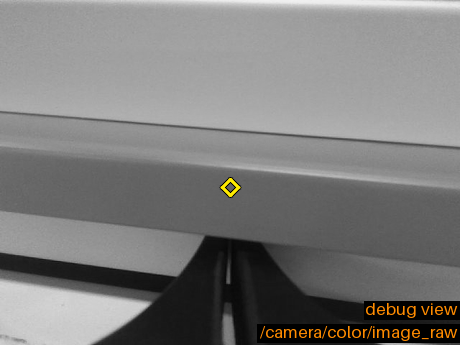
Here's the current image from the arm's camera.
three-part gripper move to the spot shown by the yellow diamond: left 0.000 m, up 0.034 m, back 0.024 m
